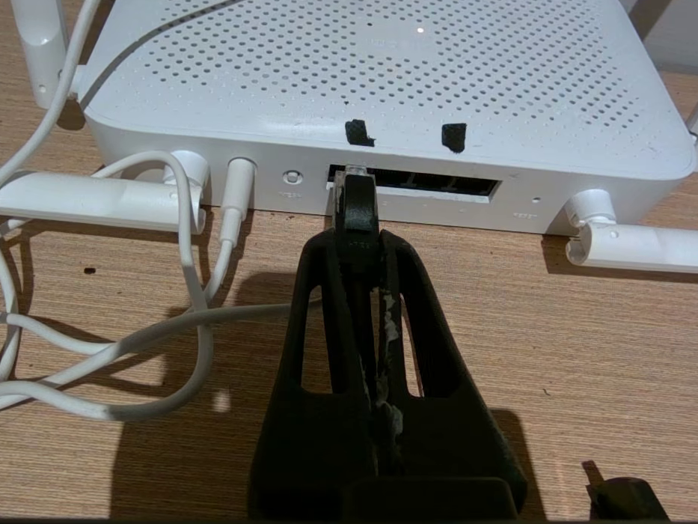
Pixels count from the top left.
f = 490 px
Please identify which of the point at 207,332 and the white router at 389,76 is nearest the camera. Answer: the point at 207,332
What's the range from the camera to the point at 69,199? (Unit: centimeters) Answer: 13.6 centimeters
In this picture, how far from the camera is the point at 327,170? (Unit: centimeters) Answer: 15.4 centimeters
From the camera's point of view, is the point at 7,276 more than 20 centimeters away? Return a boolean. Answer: false
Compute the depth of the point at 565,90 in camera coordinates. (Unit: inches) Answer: 6.8 inches
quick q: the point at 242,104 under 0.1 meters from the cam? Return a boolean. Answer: false
